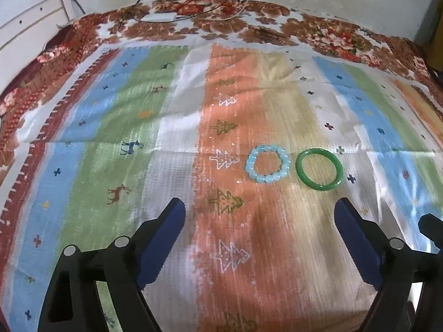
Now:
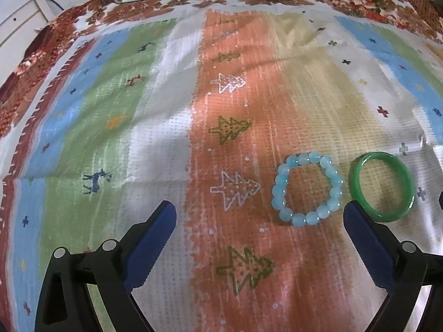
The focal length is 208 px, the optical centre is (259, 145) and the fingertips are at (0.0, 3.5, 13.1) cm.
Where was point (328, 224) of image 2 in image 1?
[279, 184]
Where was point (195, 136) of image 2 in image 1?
[202, 129]
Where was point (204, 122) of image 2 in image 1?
[207, 122]
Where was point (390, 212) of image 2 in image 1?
[323, 184]
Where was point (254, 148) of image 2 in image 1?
[238, 139]
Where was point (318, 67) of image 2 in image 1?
[287, 95]
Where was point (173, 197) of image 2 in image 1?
[185, 160]
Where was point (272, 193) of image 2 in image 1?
[246, 163]
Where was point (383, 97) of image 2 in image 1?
[332, 117]
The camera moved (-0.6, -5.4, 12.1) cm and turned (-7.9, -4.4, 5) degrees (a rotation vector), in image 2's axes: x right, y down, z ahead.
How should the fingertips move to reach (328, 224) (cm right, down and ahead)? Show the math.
Match in image 1: (279, 184)
Lens distortion: too large to triangulate
Estimated depth ≈ 15.4 cm
Right of the camera ≈ 5.6 cm
Down from the camera ≈ 6.4 cm
Offset = (right, down, depth) − fingertips = (5.6, 6.4, 15.4) − (0.0, 3.5, 13.1) = (5.6, 2.9, 2.3) cm
Would closing now pinch that exact spot? no
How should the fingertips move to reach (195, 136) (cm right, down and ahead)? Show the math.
Match in image 1: (202, 129)
Lens distortion: small
Without the rotation = (202, 129) rotated by (7.9, 4.4, -5) degrees = (216, 105)
Disparity in y = 105 − 136 = -31 px
Pixels from centre = 105 − 145 = -40 px
Depth = (focal length × move down − pixels from centre × move ahead) / disparity = (208 × (-5.4) − (-40) × 12.1) / (-31) = (-1123.2 − (-484)) / (-31) = -639.2 / (-31) = 20.6 cm
Right of the camera ≈ -6.5 cm
Down from the camera ≈ -1.0 cm
Offset = (right, down, depth) − fingertips = (-6.5, -1.0, 20.6) − (0.0, 3.5, 13.1) = (-6.5, -4.5, 7.5) cm
Would closing now pinch that exact spot? no
